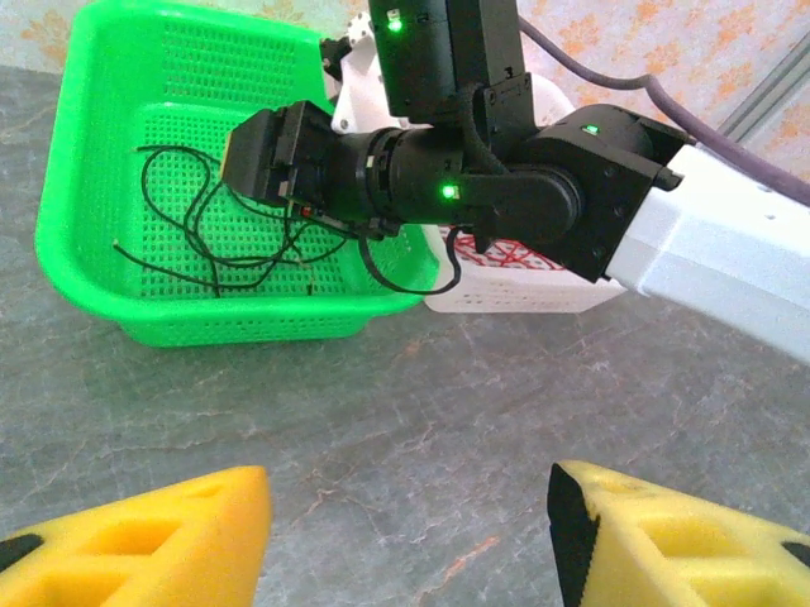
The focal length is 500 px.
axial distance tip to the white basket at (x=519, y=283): 29 cm
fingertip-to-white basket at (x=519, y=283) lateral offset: 9 cm to the right
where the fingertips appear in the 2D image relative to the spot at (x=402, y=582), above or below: above
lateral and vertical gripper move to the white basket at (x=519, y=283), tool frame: 9 cm to the right; 8 cm down
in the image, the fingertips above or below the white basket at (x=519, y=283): below
